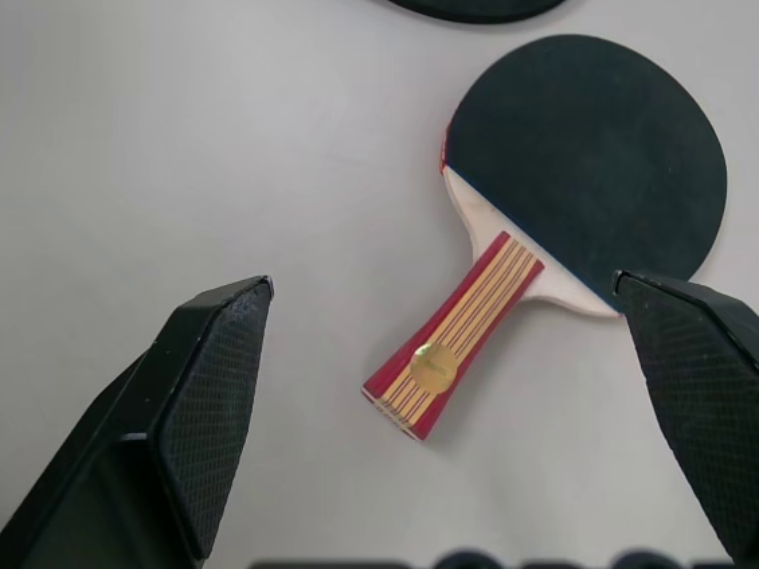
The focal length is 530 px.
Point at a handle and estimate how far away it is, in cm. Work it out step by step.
Position in the image: (454, 334)
Endpoints: (389, 417), (531, 256)
Size in the image = √((531 - 389)² + (417 - 256)²) = 215 px
Actual size ≈ 10.0 cm
Distance from the camera = focal length · actual size / size in the image = 530 · 10.0 / 215 = 24.7 cm
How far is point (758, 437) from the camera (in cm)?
6.5
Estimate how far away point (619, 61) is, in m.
0.311
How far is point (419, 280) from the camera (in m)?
0.253
